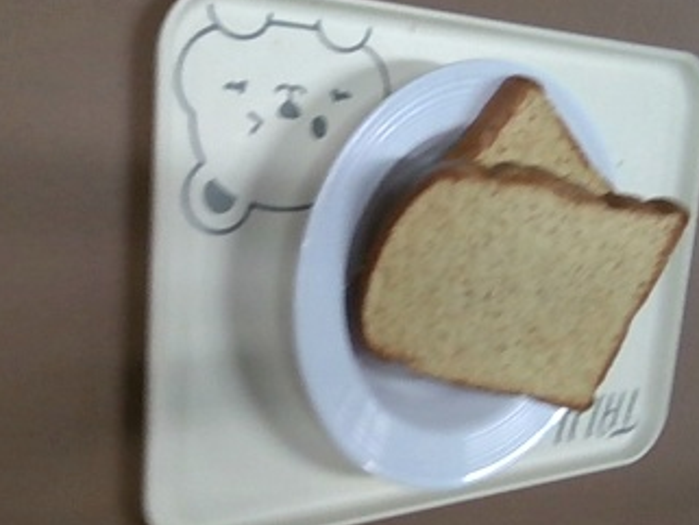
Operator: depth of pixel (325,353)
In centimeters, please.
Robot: Around 40.2 cm.
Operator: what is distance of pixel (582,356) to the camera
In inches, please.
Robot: The camera is 17.2 in from pixel (582,356).
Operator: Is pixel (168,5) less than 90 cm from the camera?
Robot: yep
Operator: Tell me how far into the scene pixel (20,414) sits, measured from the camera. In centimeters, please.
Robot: The depth is 34.7 cm.
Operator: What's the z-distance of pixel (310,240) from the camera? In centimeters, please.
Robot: 38.3 cm, roughly.
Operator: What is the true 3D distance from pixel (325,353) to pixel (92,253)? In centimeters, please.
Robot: I get 11.9 cm.
